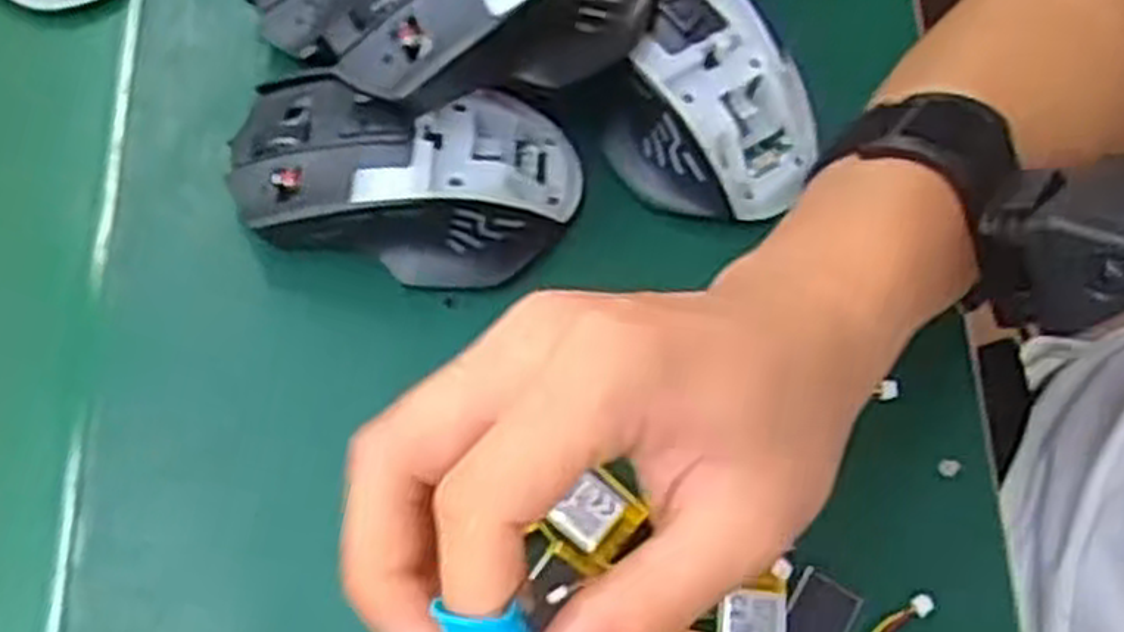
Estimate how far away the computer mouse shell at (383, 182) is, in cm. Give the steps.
Opposite edges: (229, 168), (582, 204)
Physical size: about 12.0 cm
Size in the image = sqrt((582 - 229)^2 + (204 - 168)^2) = 355 px
Focal length: about 1120 px
Depth = focal length * physical size / size in the image = 1120 * 12.0 / 355 = 37.9 cm
